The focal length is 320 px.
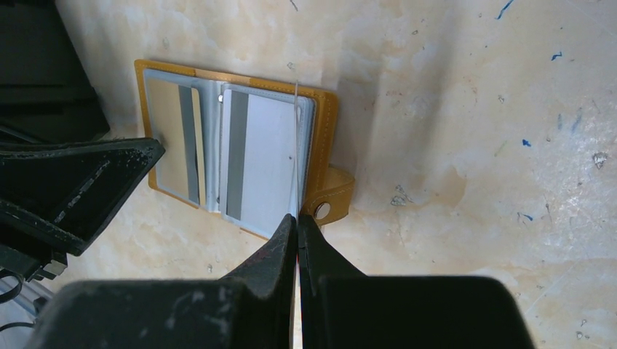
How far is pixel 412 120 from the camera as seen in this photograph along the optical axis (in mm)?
156

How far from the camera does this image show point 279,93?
17.3 centimetres

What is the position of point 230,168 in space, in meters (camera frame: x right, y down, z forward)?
(-0.051, -0.005, 0.204)

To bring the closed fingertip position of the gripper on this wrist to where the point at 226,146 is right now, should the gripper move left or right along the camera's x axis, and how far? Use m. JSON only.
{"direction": "left", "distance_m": 0.048}

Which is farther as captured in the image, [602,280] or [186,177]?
[186,177]

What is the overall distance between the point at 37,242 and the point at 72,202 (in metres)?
0.028

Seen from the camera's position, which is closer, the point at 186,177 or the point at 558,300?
the point at 558,300

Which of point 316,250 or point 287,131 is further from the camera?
point 287,131

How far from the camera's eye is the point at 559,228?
13.8 cm

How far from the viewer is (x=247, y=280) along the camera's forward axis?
7.4 centimetres

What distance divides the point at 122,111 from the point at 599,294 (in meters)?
0.329

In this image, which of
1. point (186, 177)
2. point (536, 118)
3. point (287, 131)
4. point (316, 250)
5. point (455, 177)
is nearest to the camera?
point (316, 250)

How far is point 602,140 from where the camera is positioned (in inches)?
4.86

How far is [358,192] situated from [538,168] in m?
0.085

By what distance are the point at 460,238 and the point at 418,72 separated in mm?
86

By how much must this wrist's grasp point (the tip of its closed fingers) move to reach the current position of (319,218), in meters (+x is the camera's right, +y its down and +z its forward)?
(0.009, 0.001, 0.016)

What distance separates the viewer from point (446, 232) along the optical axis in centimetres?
16.2

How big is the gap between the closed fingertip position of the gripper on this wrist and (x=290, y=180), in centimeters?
4.0

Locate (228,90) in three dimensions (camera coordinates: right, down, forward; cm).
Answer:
(-4.8, -5.1, 18.7)

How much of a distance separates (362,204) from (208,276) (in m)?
0.159

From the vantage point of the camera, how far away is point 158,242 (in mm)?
287

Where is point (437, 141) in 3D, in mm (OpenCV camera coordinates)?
(63, -17, 153)

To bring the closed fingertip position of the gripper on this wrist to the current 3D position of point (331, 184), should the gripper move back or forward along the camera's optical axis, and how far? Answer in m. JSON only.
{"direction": "forward", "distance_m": 0.025}

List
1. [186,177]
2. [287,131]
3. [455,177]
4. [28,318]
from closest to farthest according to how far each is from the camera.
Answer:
[455,177], [287,131], [186,177], [28,318]

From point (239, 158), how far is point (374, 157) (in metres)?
0.083

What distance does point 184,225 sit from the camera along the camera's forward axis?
0.262 meters

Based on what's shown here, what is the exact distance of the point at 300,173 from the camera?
0.577ft
